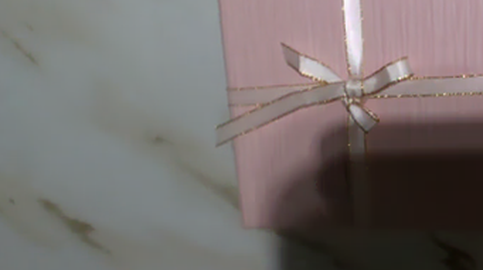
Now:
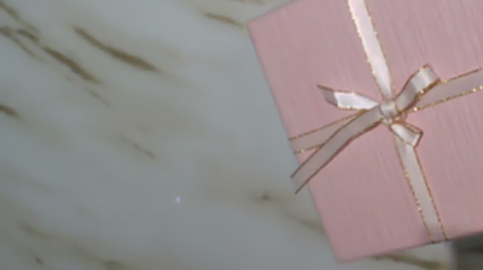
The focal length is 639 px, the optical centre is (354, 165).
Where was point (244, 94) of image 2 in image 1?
[168, 24]
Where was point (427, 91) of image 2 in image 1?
[398, 82]
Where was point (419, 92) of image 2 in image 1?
[392, 81]
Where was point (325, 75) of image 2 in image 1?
[291, 35]
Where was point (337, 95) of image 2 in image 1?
[302, 60]
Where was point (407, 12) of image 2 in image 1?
out of view
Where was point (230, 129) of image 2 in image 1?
[140, 57]
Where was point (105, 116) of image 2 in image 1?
out of view
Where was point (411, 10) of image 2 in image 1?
out of view
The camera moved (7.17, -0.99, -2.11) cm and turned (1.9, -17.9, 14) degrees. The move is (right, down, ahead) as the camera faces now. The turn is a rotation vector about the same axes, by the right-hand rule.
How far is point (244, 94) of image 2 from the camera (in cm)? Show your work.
In image 1: (168, 24)
Lens distortion: small
Corrected for the turn = (168, 24) rotated by (-1.9, 17.9, -14) degrees = (347, 75)
Parallax in x = 347 - 244 = 103 px
Pixels from centre = 347 - 354 = -7 px
Depth = (focal length · move right - pixels from centre · move ahead) / parallax = (639 · 7.17 - (-7) · (-2.11)) / 103 = (4581.63 - 14.77) / 103 = 4566.86 / 103 = 44.3 cm
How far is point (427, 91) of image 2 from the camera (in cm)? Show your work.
In image 1: (398, 82)
Lens distortion: small
Corrected for the turn = (398, 82) rotated by (-1.9, 17.9, -14) degrees = (586, 64)
Parallax in x = 586 - 427 = 159 px
Pixels from centre = 586 - 354 = 232 px
Depth = (focal length · move right - pixels from centre · move ahead) / parallax = (639 · 7.17 - 232 · (-2.11)) / 159 = (4581.63 - (-489.52)) / 159 = 5071.15 / 159 = 31.9 cm
